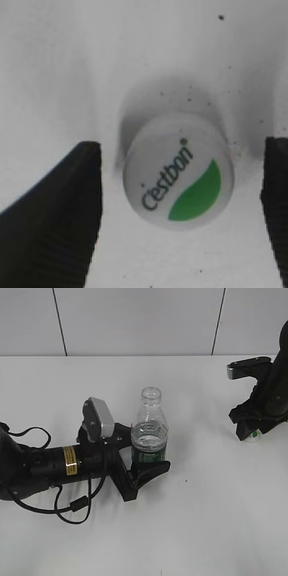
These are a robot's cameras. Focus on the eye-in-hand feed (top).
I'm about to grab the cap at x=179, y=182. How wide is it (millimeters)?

about 29 millimeters

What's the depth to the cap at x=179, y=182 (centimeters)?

about 11.2 centimeters

